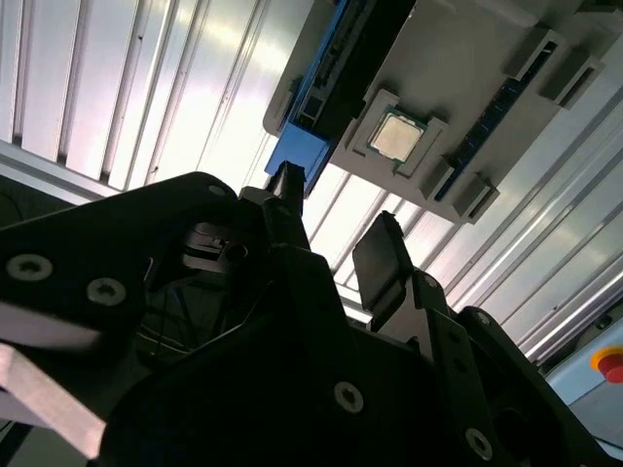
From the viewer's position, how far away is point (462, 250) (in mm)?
387

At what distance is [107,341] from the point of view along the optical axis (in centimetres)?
6.1

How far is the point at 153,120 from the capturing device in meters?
0.333

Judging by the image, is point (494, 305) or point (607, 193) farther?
point (494, 305)

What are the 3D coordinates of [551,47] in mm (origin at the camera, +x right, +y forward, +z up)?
(167, 263, 127)

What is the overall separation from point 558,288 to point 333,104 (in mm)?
365

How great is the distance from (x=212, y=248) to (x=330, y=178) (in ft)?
0.846

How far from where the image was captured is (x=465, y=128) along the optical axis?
0.315 metres

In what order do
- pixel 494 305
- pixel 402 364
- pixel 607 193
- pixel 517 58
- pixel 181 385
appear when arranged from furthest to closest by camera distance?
1. pixel 494 305
2. pixel 607 193
3. pixel 517 58
4. pixel 402 364
5. pixel 181 385

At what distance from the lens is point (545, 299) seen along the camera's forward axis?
0.413 m

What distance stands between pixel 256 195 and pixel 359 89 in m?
0.072

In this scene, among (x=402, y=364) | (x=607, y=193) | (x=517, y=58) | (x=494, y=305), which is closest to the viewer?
(x=402, y=364)

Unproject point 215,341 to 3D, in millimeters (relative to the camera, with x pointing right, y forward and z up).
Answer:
(-18, 72, -21)

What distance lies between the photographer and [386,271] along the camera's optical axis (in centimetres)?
13.0

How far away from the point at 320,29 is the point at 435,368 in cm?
27.1

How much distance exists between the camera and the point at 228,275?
10.7 cm

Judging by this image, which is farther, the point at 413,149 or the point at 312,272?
the point at 413,149

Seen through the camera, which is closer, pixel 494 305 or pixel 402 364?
pixel 402 364

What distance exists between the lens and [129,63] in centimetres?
31.0

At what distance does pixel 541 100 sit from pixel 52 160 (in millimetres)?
427

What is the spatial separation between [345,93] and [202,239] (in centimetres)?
9.6

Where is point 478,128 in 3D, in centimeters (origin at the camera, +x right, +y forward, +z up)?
(13.4, 30.5, 8.2)

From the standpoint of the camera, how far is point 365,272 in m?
0.144
